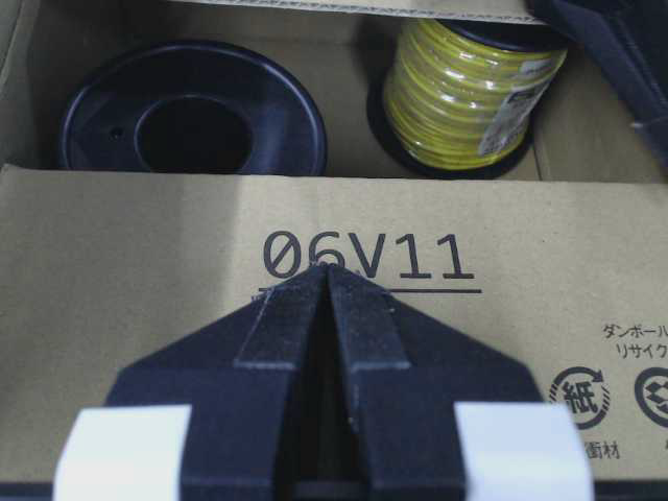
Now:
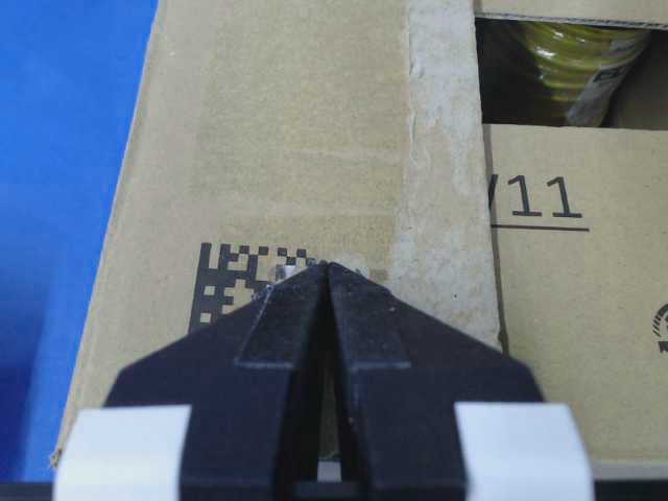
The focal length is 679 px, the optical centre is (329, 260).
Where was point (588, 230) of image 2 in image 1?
[480, 291]
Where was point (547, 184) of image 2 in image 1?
[437, 242]
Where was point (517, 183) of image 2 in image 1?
[405, 242]
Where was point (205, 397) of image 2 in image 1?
on the gripper
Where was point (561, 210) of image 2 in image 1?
[451, 270]
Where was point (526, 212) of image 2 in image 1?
[415, 274]
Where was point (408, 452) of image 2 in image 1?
on the gripper
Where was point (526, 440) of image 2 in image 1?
on the gripper
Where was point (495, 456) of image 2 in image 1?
on the gripper
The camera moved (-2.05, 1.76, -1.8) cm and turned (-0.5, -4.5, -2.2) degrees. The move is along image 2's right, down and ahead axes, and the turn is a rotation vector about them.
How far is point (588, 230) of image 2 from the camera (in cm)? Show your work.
In image 1: (480, 291)
Lens distortion: small
Corrected for the turn = (480, 291) rotated by (0.5, 4.5, 2.2) degrees = (536, 293)
Disparity in y = 293 - 230 = 63 px
Pixels from centre = 293 - 260 = 33 px
Depth = (focal length * move down - pixels from centre * move ahead) / disparity = (679 * 1.76 - 33 * (-1.8)) / 63 = (1195.04 - (-59.4)) / 63 = 1254.44 / 63 = 19.9 cm
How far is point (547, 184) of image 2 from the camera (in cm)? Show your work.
In image 1: (437, 242)
Lens distortion: small
Corrected for the turn = (437, 242) rotated by (0.5, 4.5, 2.2) degrees = (493, 241)
Disparity in y = 241 - 184 = 57 px
Pixels from centre = 241 - 260 = -19 px
Depth = (focal length * move down - pixels from centre * move ahead) / disparity = (679 * 1.76 - (-19) * (-1.8)) / 57 = (1195.04 - 34.2) / 57 = 1160.84 / 57 = 20.4 cm
